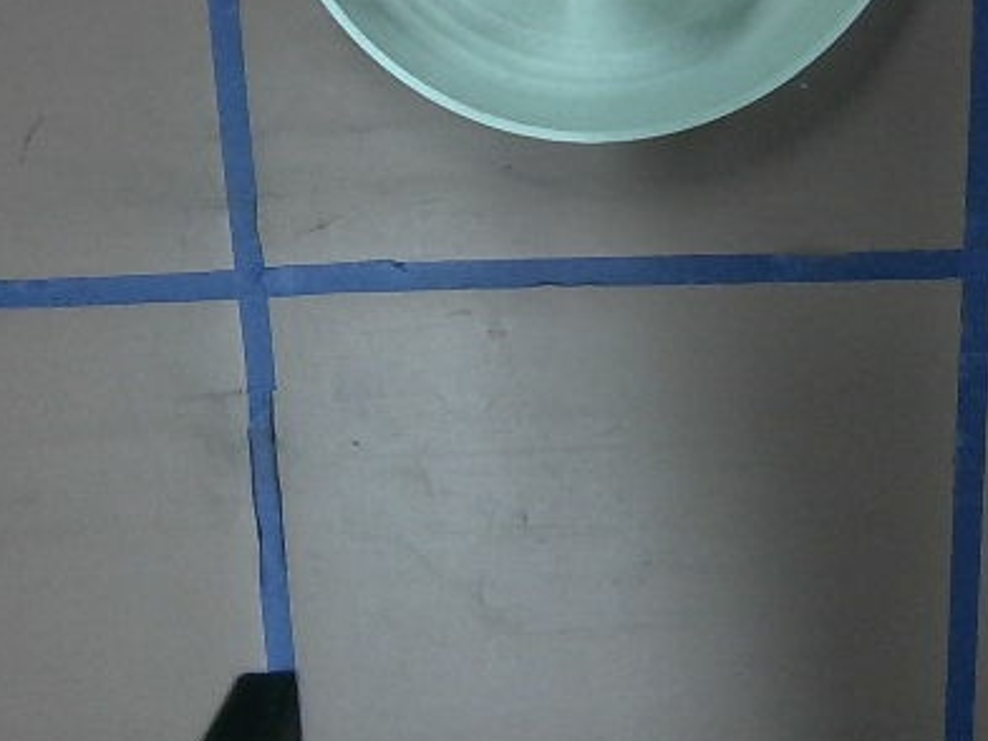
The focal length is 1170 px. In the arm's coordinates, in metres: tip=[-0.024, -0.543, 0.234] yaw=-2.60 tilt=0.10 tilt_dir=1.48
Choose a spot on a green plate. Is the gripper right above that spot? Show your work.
Green plate: pixel (570, 34)
Going straight down, the gripper lands at: (635, 321)
Offset right in the picture ≈ -0.021 m
Offset up in the picture ≈ 0.095 m
Picture right, in the arm's axes = (cos(yaw), sin(yaw)) = (cos(-2.60), sin(-2.60)) = (-0.857, -0.516)
Picture up, in the arm's axes = (-sin(yaw), cos(yaw)) = (0.516, -0.857)
Move = offset right × picture right + offset up × picture up = -0.021 × (-0.857, -0.516) + 0.095 × (0.516, -0.857) = (0.067, -0.071) m
Target = tip + move = (-0.024, -0.543) + (0.067, -0.071) = (0.043, -0.614) m
Length of the move = √(0.067² + (-0.071)²) = 0.098 m
Lined up (within 0.02 m)? 0.098 ≥ 0.02, so no
